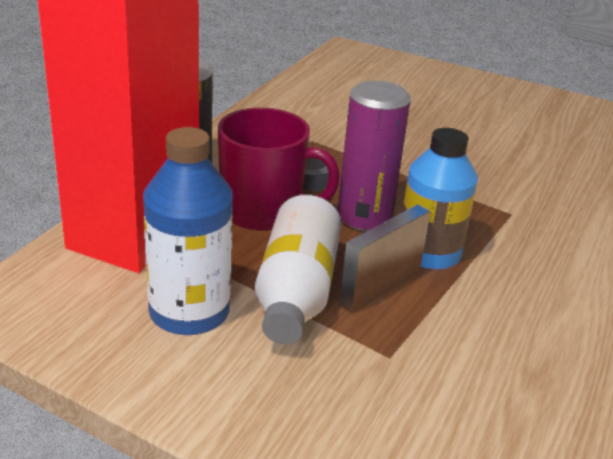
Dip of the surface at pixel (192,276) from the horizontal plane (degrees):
90
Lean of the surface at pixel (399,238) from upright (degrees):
0
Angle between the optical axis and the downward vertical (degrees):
55
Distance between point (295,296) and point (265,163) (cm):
14.7
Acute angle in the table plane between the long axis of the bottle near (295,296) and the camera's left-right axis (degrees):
82
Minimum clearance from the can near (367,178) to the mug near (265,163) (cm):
0.6
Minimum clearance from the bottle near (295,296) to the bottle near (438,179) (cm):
5.6
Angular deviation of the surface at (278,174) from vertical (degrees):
3
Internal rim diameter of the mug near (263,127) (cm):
7.7
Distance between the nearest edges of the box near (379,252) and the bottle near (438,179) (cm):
0.6
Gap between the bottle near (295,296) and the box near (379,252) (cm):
0.8
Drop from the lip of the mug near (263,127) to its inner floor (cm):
8.6
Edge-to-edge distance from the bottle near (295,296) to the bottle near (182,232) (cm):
2.0
